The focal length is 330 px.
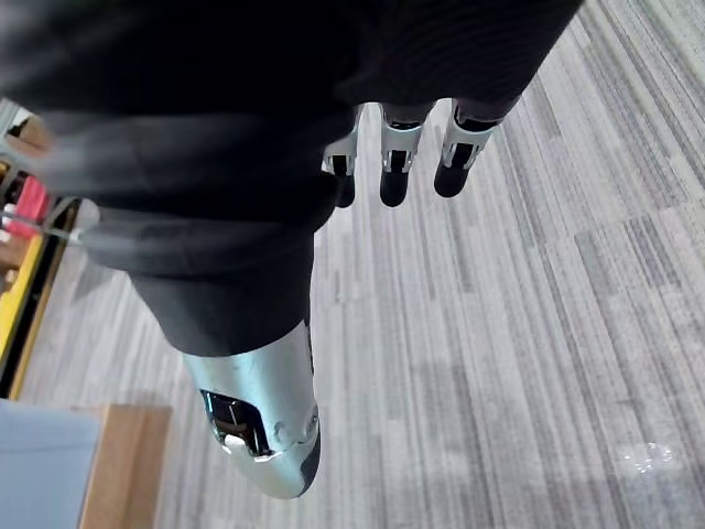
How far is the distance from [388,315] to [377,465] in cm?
29.3

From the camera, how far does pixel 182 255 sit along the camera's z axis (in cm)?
5.0

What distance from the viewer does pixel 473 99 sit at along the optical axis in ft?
0.23

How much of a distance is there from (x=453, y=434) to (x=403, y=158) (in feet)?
1.84

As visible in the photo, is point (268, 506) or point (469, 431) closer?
point (469, 431)

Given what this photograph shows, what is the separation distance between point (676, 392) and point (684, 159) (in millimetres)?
358

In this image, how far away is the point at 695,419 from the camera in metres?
0.41

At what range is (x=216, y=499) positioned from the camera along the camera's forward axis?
90.8 centimetres

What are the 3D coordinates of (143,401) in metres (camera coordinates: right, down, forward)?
(-0.794, 0.496, 1.327)

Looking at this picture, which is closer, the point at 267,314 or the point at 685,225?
the point at 267,314

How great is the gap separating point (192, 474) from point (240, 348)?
3.910 ft

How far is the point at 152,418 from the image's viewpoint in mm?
1071

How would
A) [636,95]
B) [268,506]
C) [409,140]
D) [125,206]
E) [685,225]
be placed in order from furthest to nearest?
[268,506]
[636,95]
[685,225]
[409,140]
[125,206]

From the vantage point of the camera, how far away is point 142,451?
3.326ft

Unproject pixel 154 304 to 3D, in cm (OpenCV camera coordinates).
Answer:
(-3.4, 0.5, 6.0)

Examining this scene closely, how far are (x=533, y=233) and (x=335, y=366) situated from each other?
0.49m

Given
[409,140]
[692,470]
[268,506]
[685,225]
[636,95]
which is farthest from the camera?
[268,506]

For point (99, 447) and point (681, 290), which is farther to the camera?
point (99, 447)

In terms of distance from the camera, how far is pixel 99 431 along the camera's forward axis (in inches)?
37.99

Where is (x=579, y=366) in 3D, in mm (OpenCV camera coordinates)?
(356, 135, 504)

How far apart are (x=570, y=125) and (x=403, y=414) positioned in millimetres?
628

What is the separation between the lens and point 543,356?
535 mm

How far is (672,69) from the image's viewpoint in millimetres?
559
